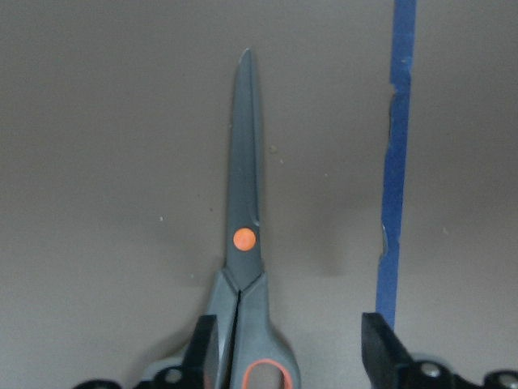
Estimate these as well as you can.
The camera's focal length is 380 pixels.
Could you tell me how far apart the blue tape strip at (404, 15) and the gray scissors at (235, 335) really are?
around 6.4 inches
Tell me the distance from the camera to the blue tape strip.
around 6.5 inches
